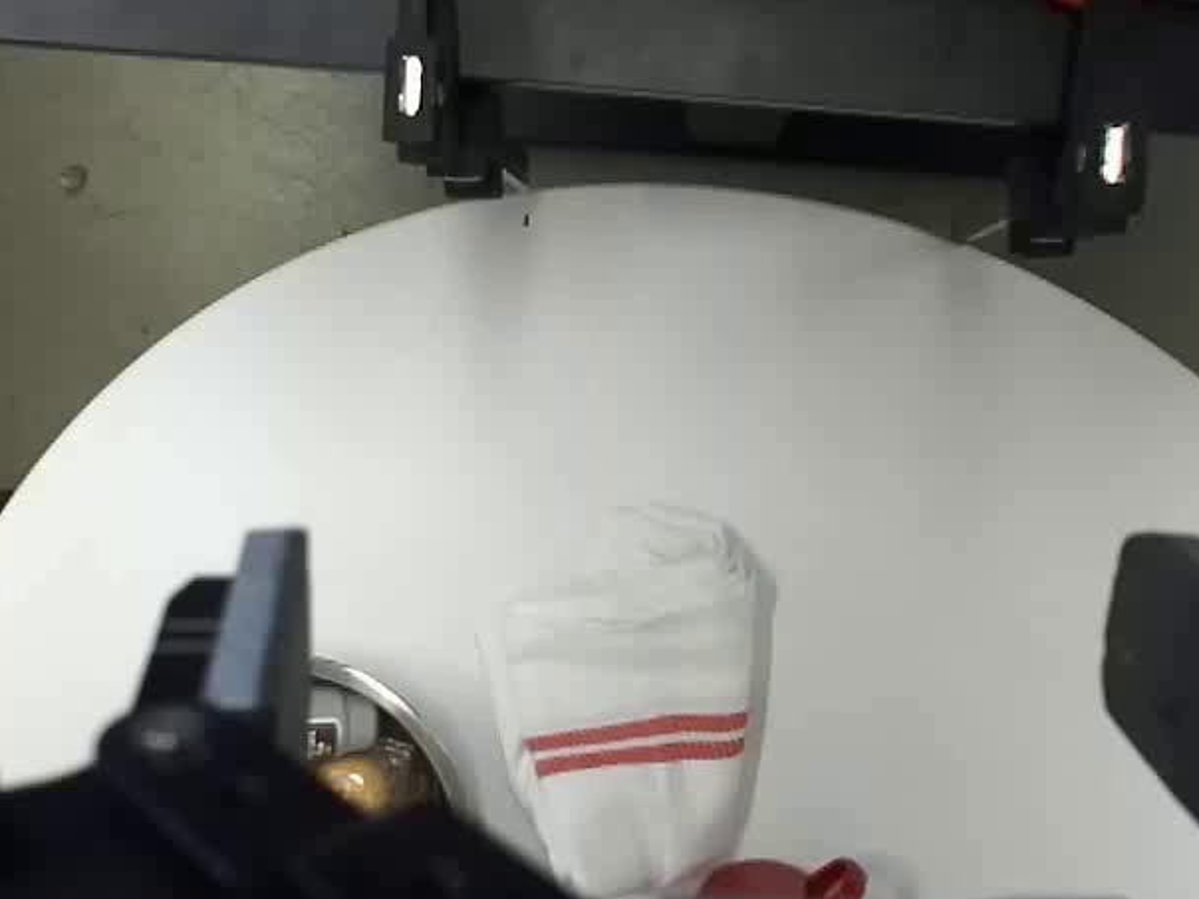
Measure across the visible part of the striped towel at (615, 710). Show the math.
Physical span ~ 12.6 cm
Opposite edges: (496, 705), (765, 718)
Span in the image = sqrt((765 - 496)**2 + (718 - 705)**2) = 269 px
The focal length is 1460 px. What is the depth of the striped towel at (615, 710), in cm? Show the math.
Distance from the camera = focal length * physical span / span in the image = 1460 * 12.6 / 269 = 68.4 cm
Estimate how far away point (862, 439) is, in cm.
67.0
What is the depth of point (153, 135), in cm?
163.2
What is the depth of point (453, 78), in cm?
44.3
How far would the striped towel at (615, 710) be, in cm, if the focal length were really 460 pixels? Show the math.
Distance from the camera = focal length * physical span / span in the image = 460 * 12.6 / 269 = 21.5 cm
